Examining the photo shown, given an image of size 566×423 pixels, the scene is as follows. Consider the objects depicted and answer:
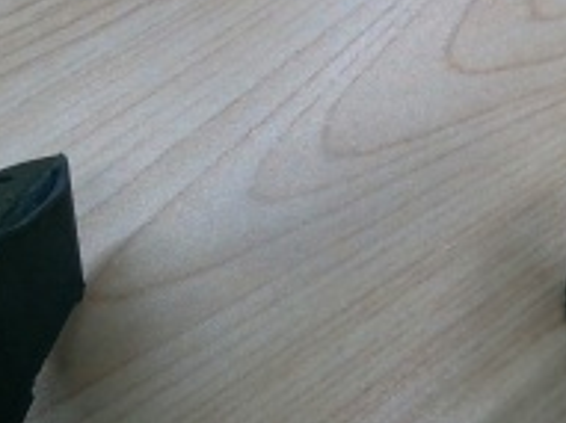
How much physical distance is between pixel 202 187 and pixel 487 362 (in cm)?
5.6

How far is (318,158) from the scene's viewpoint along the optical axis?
11.8 centimetres

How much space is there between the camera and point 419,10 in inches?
5.21

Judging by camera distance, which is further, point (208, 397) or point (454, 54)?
point (454, 54)

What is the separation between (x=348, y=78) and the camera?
0.12 m

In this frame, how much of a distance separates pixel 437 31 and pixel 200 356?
79 mm

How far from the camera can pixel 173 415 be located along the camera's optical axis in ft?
0.33

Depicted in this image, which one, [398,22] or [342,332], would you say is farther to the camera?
[398,22]

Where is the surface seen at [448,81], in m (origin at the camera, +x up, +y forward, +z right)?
(0.025, 0.125, 0.032)

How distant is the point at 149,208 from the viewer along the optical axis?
11.6 centimetres

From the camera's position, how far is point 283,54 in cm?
12.7

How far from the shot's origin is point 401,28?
130 millimetres

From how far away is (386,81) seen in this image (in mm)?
125

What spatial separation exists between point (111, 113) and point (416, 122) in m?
0.06

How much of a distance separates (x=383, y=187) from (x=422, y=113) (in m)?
0.02

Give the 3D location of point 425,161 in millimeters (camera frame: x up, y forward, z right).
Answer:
(9, 118, 26)

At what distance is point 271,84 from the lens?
0.408 ft

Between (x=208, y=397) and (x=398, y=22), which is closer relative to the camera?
(x=208, y=397)

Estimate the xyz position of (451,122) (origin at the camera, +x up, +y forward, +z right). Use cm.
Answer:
(1.7, 12.1, 3.2)

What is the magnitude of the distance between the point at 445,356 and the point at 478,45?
63 mm
